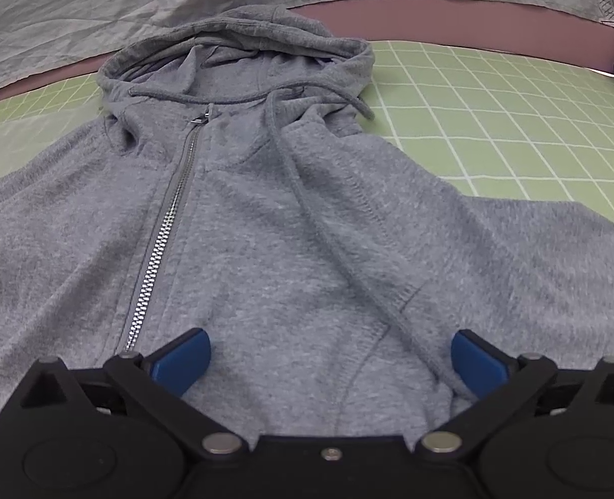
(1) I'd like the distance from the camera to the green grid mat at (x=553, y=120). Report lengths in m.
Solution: About 0.281 meters.
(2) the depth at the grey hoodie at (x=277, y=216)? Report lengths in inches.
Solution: About 7.1 inches.
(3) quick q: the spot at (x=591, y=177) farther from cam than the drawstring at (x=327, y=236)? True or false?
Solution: True.
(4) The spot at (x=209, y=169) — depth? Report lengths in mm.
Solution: About 214 millimeters.
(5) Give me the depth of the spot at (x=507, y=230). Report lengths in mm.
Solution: About 175 millimeters.
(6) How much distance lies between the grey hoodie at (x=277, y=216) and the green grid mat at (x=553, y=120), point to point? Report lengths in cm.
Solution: About 28.3 centimeters.
